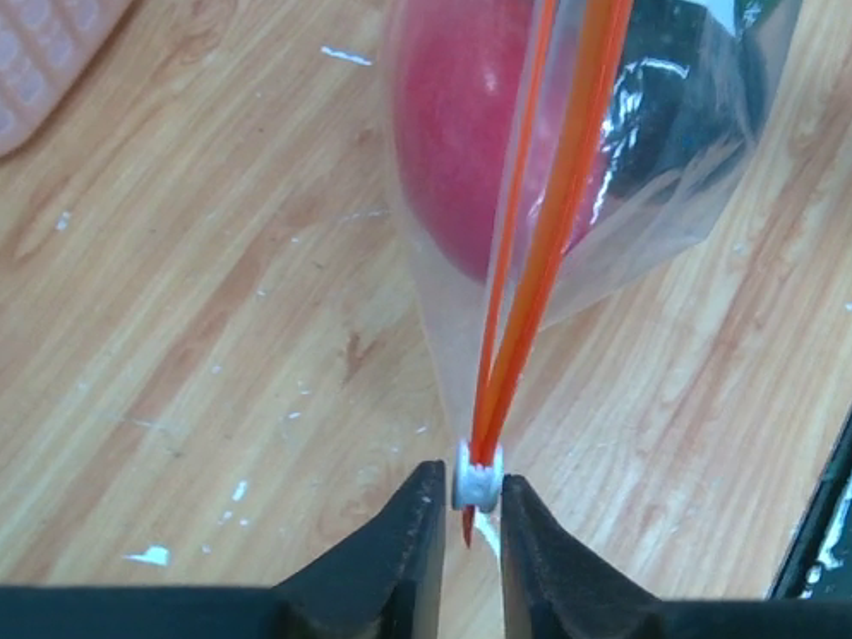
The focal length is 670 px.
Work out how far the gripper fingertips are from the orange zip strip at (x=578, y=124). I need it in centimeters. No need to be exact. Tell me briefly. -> 8 centimetres away.
